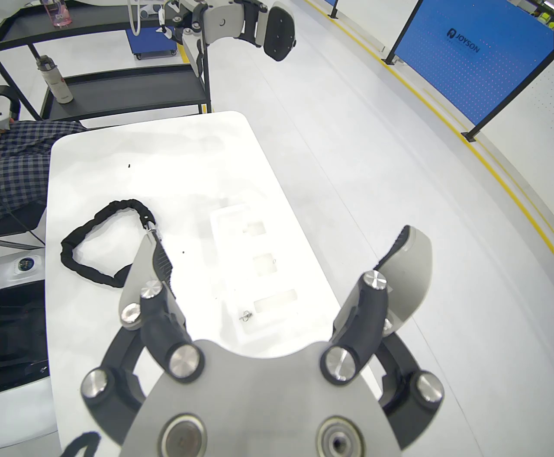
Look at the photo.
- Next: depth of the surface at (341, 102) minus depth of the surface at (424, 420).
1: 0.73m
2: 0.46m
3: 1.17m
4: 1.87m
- 4
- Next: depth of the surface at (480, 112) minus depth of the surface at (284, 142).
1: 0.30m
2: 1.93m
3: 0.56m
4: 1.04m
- 1
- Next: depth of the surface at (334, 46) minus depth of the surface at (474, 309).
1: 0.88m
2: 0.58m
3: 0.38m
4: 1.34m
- 4
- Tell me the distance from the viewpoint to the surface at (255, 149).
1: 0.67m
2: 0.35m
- 1
